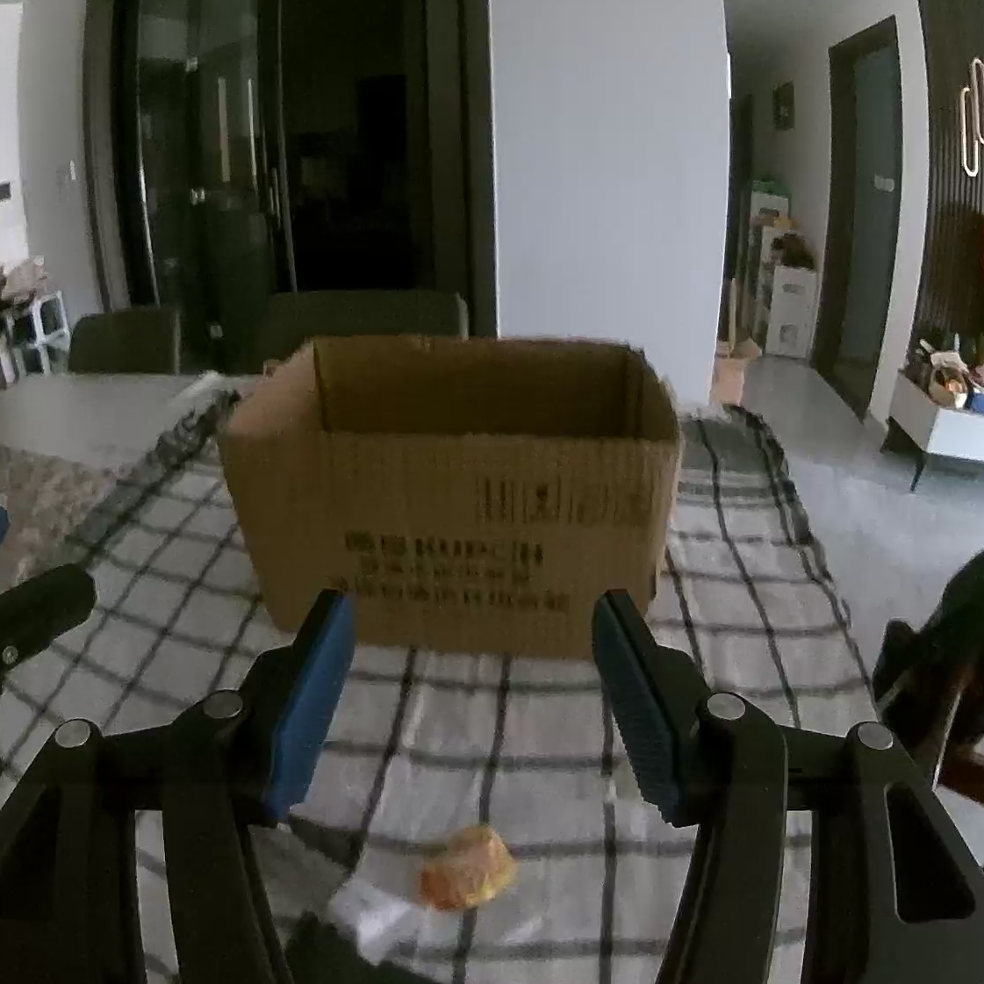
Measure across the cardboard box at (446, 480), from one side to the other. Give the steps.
Actual size ≈ 20.4 cm
Edges: (437, 650), (455, 339)
Size in the image = √((455 − 437)² + (650 − 339)²) = 312 px
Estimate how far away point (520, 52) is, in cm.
107.2
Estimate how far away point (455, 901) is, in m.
0.170
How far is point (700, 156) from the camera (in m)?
1.111
